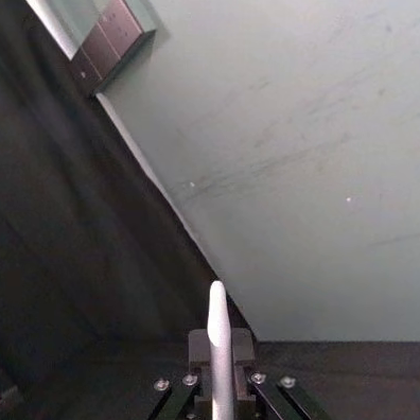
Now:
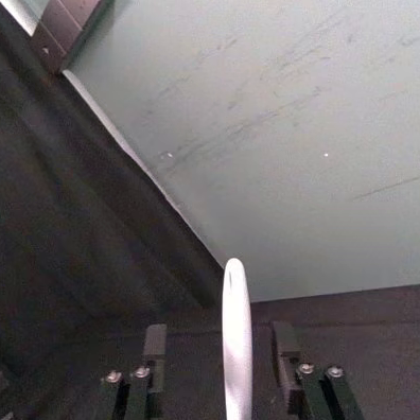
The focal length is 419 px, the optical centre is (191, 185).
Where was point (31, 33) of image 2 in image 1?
[71, 57]
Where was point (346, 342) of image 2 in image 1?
[364, 392]
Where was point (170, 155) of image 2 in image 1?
[192, 184]
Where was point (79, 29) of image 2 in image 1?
[117, 57]
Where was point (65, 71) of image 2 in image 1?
[98, 95]
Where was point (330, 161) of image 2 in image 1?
[351, 207]
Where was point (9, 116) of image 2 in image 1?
[40, 132]
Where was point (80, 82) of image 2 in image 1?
[112, 106]
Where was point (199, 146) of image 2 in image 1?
[222, 179]
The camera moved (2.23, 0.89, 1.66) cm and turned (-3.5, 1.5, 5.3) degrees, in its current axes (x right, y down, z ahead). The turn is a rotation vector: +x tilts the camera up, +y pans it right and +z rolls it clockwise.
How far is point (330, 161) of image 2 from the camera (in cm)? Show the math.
Same point in image 1: (351, 207)
Lens distortion: small
With the camera's turn undone = (351, 207) rotated by (3.5, -1.5, -5.3) degrees = (339, 167)
Shift in x = 339 − 330 = 9 px, too small to triangulate
Depth by eye ≈ 69.8 cm
